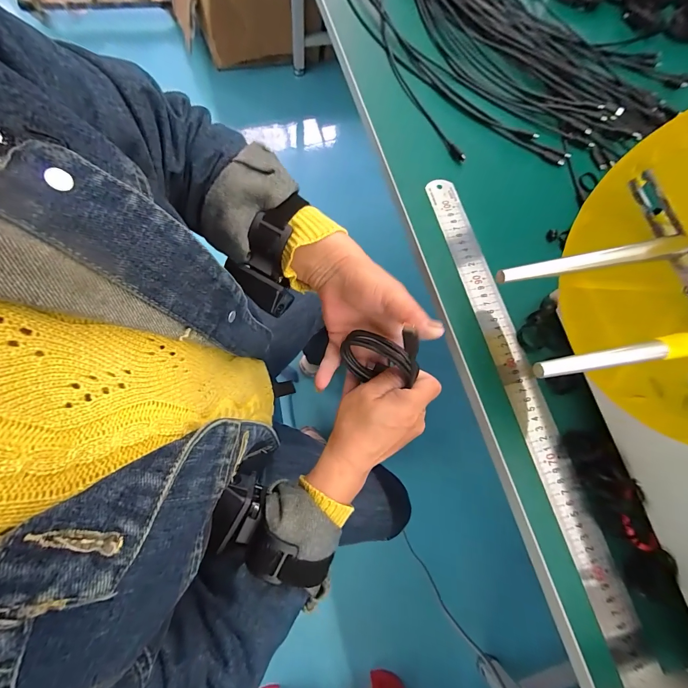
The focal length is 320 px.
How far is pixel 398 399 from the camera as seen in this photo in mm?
262

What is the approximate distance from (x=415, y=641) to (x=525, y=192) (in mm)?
1233

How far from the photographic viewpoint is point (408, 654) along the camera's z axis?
950 mm

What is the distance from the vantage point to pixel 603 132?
45.6 cm

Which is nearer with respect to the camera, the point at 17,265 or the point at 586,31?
the point at 17,265

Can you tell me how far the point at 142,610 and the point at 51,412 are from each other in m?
0.098

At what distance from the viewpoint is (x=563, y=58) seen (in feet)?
1.628

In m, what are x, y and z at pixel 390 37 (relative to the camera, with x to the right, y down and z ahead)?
(0.067, -0.445, 0.480)

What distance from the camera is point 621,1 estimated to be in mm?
558

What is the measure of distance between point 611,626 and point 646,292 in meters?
0.286

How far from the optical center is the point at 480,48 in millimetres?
500

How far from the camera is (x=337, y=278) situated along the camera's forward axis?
272mm

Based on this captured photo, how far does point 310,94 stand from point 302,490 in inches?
77.57

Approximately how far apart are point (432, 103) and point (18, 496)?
1.874 feet

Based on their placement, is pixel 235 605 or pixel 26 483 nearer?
pixel 26 483

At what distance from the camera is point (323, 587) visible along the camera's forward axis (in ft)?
0.879

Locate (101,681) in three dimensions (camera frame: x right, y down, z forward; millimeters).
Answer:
(-101, 140, 131)

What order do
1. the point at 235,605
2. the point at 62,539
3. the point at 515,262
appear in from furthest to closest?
the point at 515,262 > the point at 235,605 > the point at 62,539

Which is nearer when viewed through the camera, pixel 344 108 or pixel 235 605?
pixel 235 605

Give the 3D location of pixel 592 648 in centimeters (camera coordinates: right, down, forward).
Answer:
(20.8, 25.6, 27.6)

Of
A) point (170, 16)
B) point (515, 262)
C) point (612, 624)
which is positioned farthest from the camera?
point (170, 16)

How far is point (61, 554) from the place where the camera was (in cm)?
10.8

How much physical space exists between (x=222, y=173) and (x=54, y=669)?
29.3 centimetres
